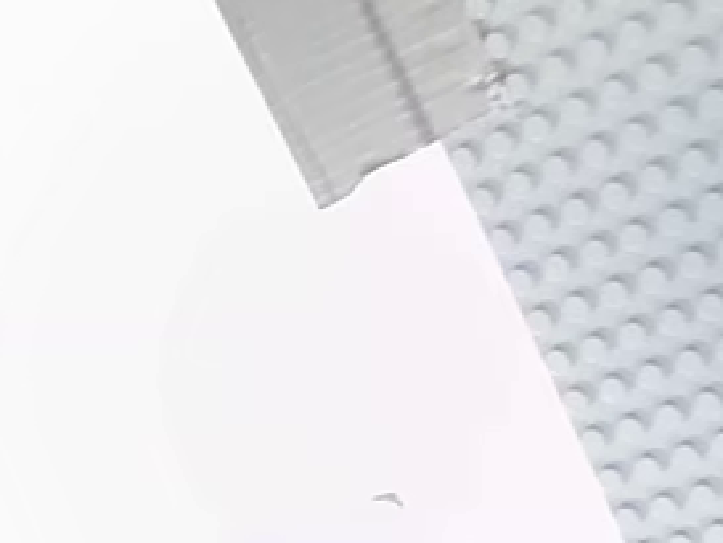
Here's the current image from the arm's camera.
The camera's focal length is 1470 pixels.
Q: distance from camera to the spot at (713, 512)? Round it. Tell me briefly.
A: 26 cm or so.
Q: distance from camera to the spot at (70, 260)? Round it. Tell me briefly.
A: 32 cm or so.
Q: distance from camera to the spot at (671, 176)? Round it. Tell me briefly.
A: 25 cm or so.
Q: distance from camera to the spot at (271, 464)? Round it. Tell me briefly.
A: 31 cm or so.
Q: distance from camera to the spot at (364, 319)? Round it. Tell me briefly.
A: 29 cm or so.
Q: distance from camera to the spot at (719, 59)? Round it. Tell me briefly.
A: 24 cm or so.
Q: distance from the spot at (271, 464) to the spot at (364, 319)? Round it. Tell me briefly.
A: Roughly 4 cm in a straight line.
